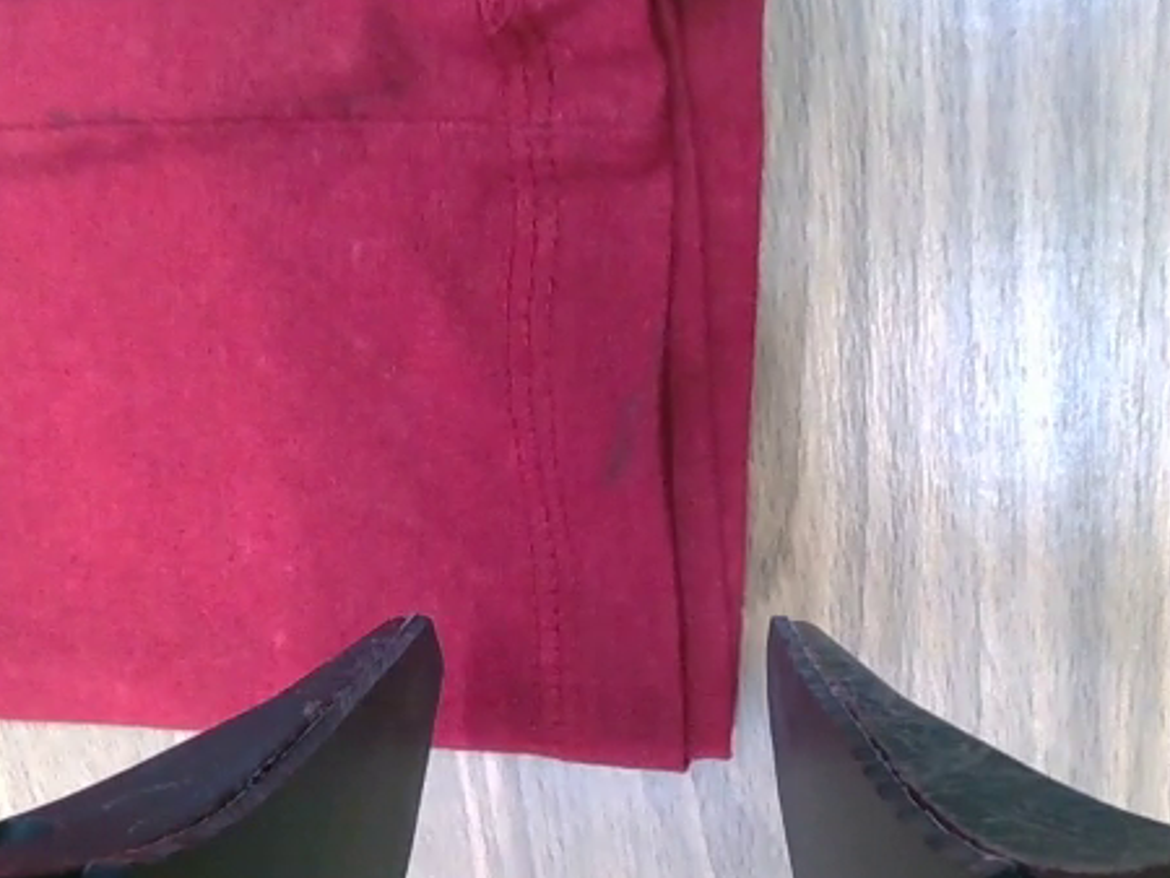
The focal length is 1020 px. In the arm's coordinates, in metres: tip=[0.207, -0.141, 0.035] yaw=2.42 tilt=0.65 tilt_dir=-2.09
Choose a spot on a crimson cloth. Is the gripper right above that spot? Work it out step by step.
Crimson cloth: at (282, 245)
Where the gripper would land: (623, 593)
Gap right in the picture: about -0.054 m
Gap up in the picture: about 0.057 m
Picture right, in the arm's axes = (cos(yaw), sin(yaw)) = (cos(2.42), sin(2.42)) = (-0.751, 0.661)
Picture up, in the arm's axes = (-sin(yaw), cos(yaw)) = (-0.661, -0.751)
Move = gap right * picture right + gap up * picture up = -0.054 * (-0.751, 0.661) + 0.057 * (-0.661, -0.751) = (0.003, -0.079) m
Target = tip + move = (0.207, -0.141) + (0.003, -0.079) = (0.210, -0.220) m
Distance to move = sqrt(0.003^2 + (-0.079)^2) = 0.079 m
Lined up (within 0.02 m)? 0.079 >= 0.02, so no
